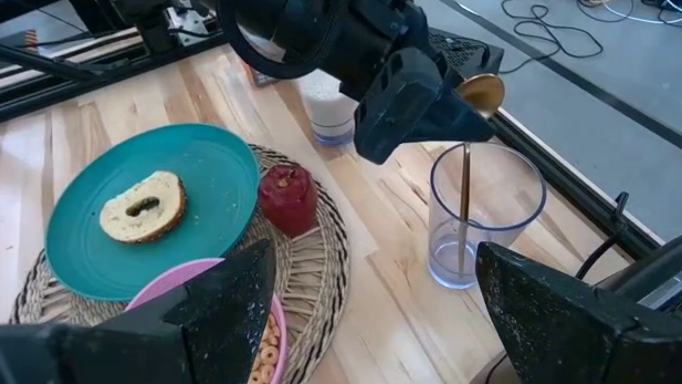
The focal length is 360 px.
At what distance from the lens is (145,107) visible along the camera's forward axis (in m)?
0.608

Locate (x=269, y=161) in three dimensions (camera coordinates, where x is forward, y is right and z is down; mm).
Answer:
(501, -100, -43)

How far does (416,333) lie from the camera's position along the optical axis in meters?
0.352

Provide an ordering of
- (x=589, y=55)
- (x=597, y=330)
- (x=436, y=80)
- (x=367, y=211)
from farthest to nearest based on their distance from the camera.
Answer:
(x=589, y=55) > (x=367, y=211) > (x=436, y=80) > (x=597, y=330)

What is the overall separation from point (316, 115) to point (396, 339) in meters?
0.283

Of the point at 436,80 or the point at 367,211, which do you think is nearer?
the point at 436,80

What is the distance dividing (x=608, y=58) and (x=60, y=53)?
231.3cm

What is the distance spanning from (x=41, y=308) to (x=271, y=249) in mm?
450

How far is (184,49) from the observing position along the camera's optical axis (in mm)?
681

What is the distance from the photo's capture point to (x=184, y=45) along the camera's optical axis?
0.680 metres

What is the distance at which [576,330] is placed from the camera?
2.58 inches

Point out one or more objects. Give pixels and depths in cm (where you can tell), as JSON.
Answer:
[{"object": "clear glass", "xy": [506, 215]}, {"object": "gold spoon", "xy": [480, 93], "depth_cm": 26.4}]

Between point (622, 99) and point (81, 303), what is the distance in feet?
6.986

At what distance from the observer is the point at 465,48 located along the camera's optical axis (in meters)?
1.028

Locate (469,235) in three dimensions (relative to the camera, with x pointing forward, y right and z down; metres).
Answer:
(0.269, 0.097, 0.033)

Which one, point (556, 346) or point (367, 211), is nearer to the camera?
point (556, 346)

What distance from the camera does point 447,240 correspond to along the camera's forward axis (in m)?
0.298

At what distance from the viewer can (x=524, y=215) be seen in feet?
0.912
